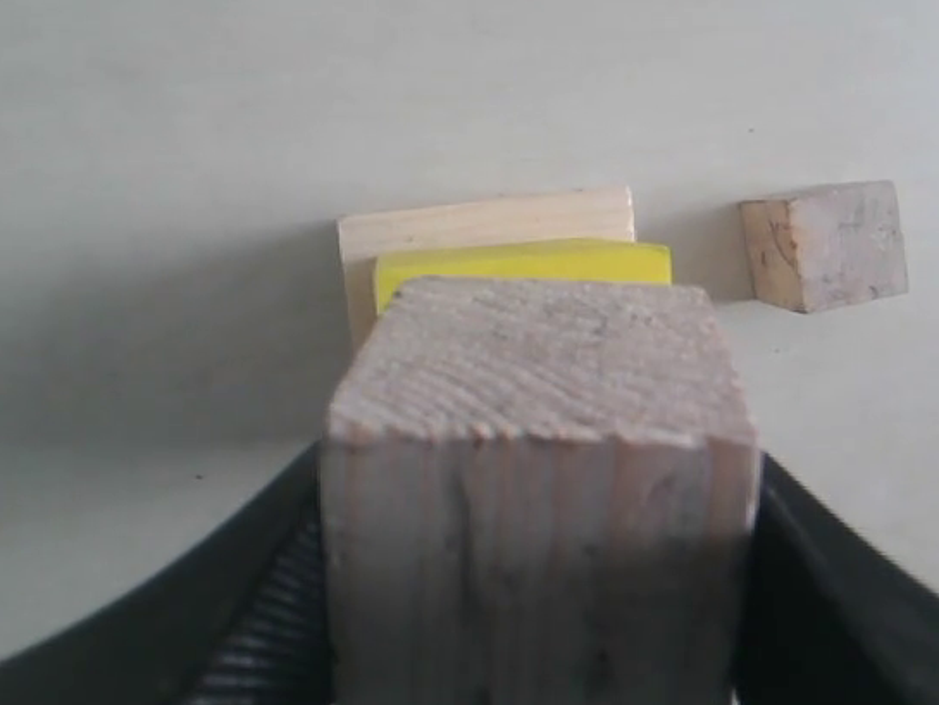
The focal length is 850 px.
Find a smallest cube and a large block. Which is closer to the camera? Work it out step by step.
Smallest cube: at (826, 245), depth ≈ 28.4 cm
Large block: at (538, 480), depth ≈ 8.5 cm
Compare the depths: 8.5 < 28.4
Closer to the camera: large block
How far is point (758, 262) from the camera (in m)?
0.312
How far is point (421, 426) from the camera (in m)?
0.084
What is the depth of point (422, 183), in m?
0.300
